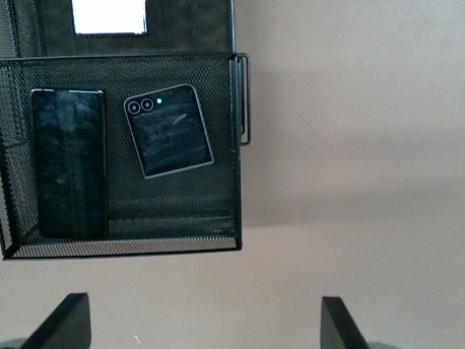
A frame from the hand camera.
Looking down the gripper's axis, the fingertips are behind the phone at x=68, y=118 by 230 millimetres.
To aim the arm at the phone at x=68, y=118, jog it 150 millimetres to the left and 77 millimetres up.
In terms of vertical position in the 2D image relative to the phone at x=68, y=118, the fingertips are further down.
